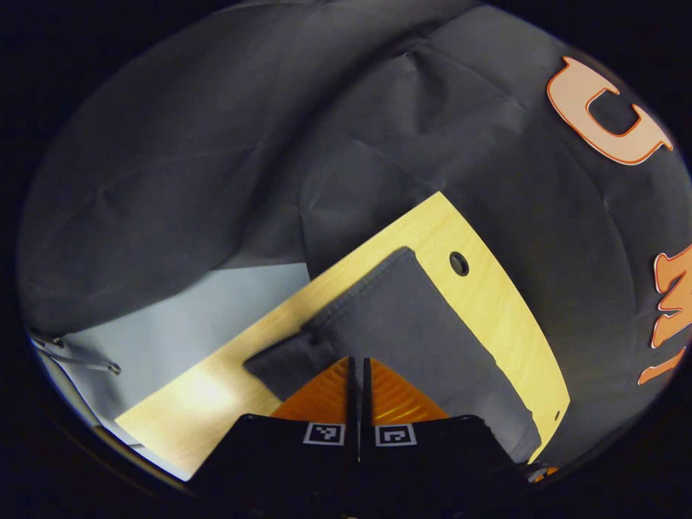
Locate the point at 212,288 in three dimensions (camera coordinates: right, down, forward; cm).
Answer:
(-58.2, 14.0, 87.6)

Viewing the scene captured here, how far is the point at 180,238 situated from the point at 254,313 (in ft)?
1.583

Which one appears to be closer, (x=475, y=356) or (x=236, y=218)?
(x=475, y=356)

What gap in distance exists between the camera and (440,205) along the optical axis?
19.45 inches

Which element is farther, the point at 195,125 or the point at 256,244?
the point at 256,244

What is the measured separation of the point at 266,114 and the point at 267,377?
0.528 metres

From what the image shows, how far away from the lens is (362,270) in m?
0.326

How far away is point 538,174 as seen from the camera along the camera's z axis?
0.305 metres

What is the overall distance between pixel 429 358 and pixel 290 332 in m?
0.212

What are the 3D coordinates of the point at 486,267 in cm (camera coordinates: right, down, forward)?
(32.1, 1.8, 46.0)

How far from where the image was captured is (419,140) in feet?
1.582

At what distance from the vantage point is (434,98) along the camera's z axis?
14.38 inches

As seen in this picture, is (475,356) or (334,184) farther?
(334,184)

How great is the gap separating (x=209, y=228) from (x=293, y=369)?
0.581 metres

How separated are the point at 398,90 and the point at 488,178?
0.312 metres

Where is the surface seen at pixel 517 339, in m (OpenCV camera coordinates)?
(0.399, 0.213, 0.398)

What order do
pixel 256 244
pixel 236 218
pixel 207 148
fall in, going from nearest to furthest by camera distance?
pixel 207 148, pixel 236 218, pixel 256 244

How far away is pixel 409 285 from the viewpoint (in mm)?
347

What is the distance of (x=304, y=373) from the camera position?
0.741 feet

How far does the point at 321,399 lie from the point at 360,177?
0.667m

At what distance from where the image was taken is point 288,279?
1019mm

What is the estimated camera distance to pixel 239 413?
0.592 ft

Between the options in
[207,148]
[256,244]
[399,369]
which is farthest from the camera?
[256,244]
